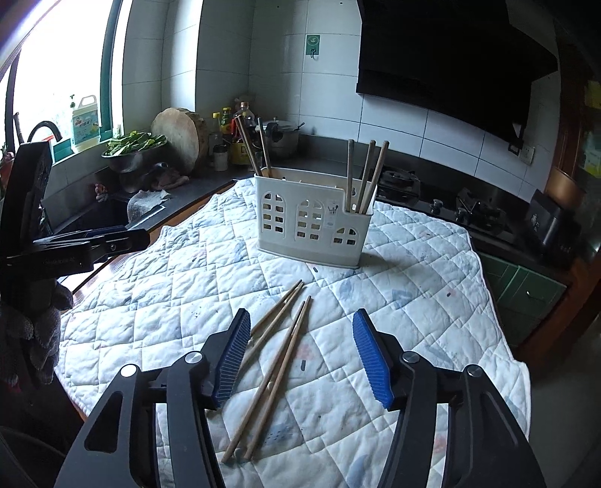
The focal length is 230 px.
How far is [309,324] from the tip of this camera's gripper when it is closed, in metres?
0.18

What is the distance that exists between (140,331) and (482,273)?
0.66 m

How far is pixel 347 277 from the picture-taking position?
1.254 feet

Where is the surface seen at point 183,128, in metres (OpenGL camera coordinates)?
(-0.432, 0.473, -0.687)

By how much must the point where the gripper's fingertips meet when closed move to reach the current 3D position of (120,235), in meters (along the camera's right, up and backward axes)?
(-0.146, 0.053, -0.017)

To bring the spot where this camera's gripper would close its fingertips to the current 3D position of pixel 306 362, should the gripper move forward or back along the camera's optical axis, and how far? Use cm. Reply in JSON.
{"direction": "forward", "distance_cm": 12.5}

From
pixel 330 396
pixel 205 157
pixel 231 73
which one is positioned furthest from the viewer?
pixel 231 73

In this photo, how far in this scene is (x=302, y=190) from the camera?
1.092 feet

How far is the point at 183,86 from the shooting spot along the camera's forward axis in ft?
2.39

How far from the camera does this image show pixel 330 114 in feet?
3.33

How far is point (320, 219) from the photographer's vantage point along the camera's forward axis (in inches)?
14.03

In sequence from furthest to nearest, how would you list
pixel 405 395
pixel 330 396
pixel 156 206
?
pixel 156 206 > pixel 330 396 > pixel 405 395

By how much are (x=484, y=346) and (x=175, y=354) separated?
450mm

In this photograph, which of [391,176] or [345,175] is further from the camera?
[345,175]

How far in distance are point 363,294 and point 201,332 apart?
0.24 m

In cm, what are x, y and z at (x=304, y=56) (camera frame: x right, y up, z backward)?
(2.6, 102.2, -86.1)

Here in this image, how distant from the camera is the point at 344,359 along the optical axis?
0.848ft

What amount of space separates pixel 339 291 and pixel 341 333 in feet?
0.25

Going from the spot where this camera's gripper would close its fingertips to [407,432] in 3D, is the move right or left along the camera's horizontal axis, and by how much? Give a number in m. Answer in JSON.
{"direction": "right", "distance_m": 0.029}

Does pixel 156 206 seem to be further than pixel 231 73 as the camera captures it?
No

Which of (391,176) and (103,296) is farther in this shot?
(391,176)

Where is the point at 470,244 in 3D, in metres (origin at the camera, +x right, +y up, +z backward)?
(0.471, 0.032, -0.509)

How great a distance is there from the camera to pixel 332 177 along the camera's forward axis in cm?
37.3

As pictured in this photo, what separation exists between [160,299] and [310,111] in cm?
113.3

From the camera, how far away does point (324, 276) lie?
1.244 feet

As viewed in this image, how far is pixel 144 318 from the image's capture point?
275 mm

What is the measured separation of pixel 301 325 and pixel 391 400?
0.24m
